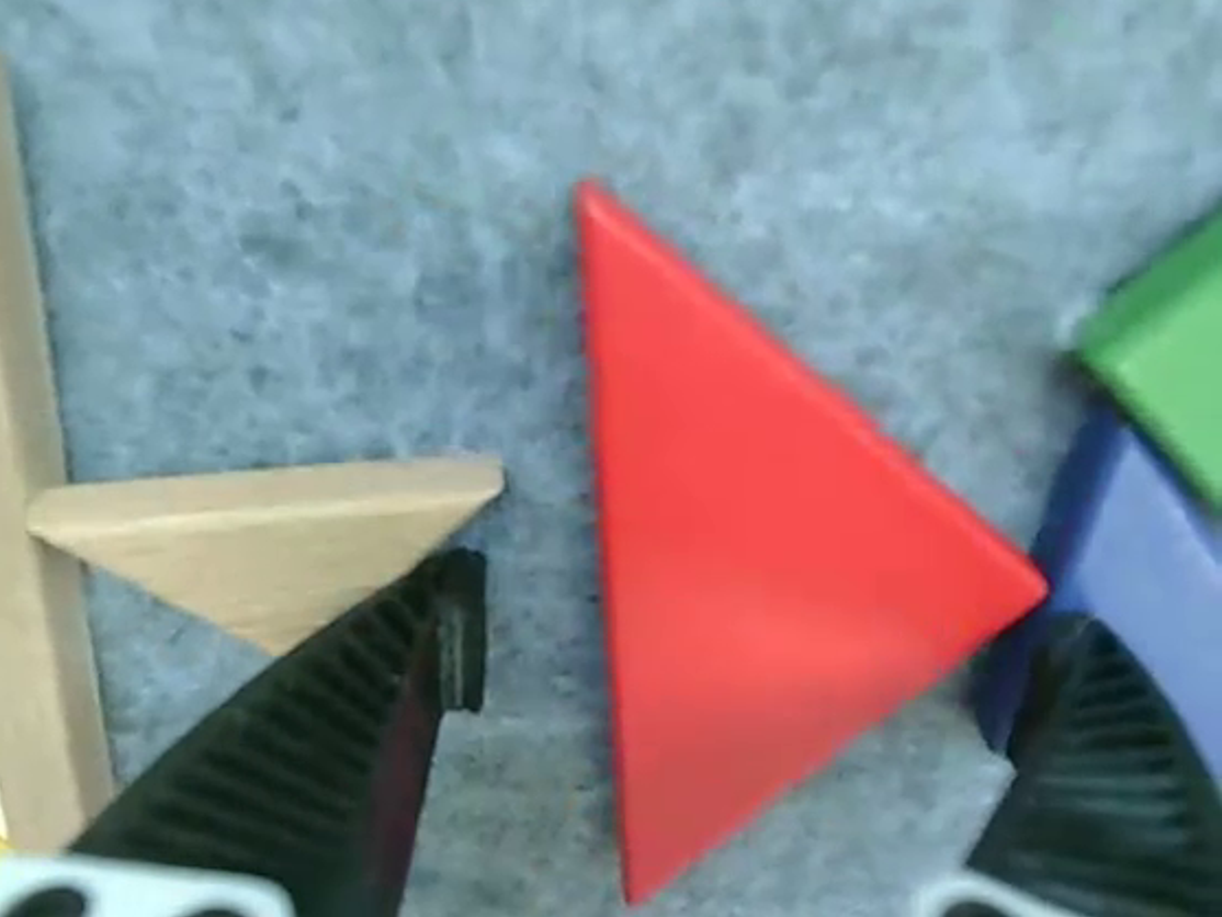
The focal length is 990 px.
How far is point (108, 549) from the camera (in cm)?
10.5
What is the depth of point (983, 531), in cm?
10.3
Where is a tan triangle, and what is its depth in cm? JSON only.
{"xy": [268, 551], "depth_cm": 10.6}
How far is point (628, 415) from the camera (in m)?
0.10
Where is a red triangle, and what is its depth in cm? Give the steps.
Location: (795, 578)
Edges: (602, 543), (979, 517)
Size in the image = sqrt((979 - 602)**2 + (543 - 517)**2) = 378 px
Physical size ~ 3.9 cm
Depth = focal length * physical size / size in the image = 990 * 3.9 / 378 = 10.2 cm
